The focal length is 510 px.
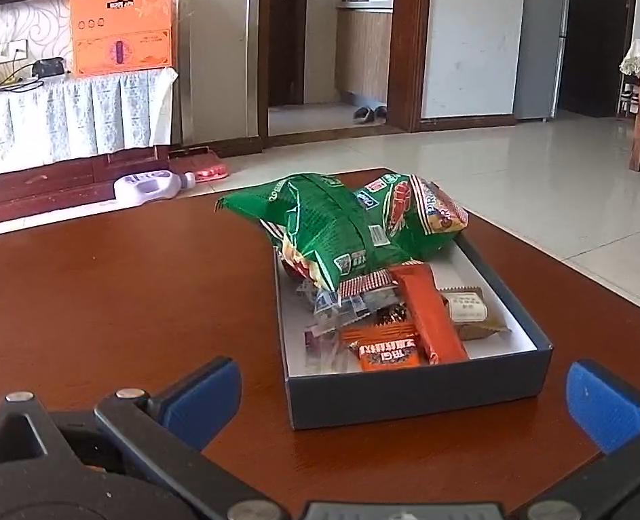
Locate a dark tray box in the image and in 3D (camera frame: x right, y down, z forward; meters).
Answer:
(413,396), at (0.059, 0.089, 0.316)

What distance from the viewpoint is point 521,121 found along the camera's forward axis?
344.3 centimetres

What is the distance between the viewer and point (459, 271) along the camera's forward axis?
484mm

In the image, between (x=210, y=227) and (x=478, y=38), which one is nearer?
(x=210, y=227)

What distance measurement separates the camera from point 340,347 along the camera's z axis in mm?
378

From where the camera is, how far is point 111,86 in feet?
5.77

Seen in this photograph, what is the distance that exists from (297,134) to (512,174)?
1.23 meters

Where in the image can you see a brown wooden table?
(66, 308)

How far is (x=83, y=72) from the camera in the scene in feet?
5.74

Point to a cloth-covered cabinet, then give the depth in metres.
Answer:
[33, 124], 1.695 metres

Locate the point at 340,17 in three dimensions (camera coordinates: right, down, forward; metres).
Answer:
(0.108, -1.907, 3.677)

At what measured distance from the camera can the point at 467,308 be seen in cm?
39.0

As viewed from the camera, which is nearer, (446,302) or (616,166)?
(446,302)

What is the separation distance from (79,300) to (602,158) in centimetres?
299.9

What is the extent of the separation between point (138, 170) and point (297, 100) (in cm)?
217.0

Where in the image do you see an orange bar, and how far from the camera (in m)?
[430, 310], 0.370 m

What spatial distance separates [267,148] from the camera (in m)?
2.65

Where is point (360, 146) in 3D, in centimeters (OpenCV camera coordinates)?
(21.3, -61.3, 269.9)

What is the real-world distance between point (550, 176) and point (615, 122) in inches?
84.19

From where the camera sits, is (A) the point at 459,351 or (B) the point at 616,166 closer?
(A) the point at 459,351

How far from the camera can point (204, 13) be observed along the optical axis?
2171mm

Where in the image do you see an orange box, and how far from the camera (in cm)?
[121, 22], 168.2 cm
